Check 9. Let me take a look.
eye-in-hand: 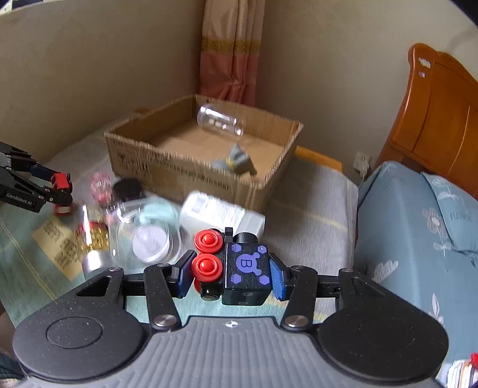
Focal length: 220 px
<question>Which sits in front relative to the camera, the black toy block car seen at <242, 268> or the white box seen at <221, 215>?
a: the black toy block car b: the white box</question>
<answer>a</answer>
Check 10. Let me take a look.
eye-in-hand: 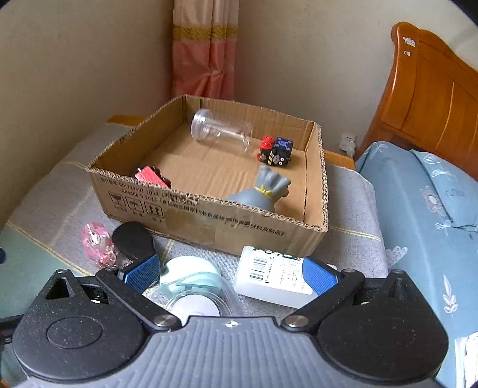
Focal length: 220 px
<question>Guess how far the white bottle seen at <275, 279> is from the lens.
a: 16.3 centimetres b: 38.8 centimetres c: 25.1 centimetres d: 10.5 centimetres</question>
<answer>a</answer>
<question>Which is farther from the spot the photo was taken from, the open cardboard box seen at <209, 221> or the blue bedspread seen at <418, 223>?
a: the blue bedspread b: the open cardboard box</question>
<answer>a</answer>
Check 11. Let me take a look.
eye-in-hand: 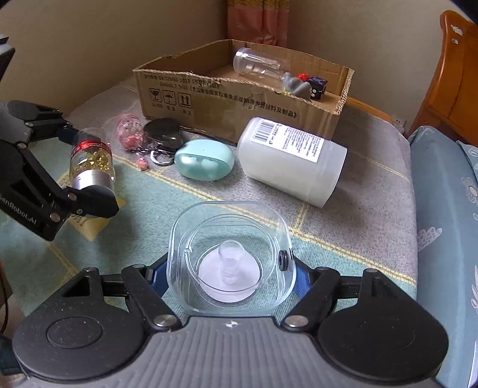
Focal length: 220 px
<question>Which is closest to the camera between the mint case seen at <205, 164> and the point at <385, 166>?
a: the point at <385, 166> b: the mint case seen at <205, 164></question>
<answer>b</answer>
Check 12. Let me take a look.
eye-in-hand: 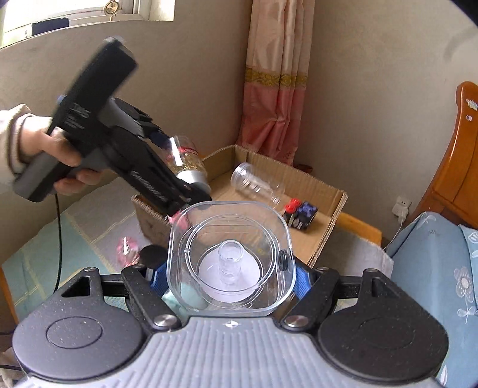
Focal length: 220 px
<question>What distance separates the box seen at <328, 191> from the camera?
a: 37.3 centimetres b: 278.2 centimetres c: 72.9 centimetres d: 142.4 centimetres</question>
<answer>a</answer>
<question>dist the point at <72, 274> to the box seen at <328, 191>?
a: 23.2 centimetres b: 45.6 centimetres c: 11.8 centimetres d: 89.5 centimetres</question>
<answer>b</answer>
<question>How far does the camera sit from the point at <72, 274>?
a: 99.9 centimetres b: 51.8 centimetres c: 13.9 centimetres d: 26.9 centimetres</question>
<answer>d</answer>
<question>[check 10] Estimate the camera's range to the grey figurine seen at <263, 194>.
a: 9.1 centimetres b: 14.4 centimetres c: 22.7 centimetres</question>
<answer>c</answer>
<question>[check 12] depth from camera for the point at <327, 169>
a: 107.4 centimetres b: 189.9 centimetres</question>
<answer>a</answer>
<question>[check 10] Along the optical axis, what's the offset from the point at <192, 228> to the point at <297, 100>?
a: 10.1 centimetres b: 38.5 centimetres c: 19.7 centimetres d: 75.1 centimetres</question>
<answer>d</answer>
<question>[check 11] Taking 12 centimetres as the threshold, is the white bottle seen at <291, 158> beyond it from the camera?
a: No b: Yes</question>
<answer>b</answer>
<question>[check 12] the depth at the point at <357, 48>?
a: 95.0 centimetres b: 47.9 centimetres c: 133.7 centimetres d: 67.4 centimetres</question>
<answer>d</answer>
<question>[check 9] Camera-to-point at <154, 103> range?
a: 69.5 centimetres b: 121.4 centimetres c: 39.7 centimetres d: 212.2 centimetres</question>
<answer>a</answer>
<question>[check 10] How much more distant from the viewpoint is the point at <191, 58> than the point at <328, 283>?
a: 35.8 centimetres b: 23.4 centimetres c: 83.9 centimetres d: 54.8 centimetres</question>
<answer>d</answer>
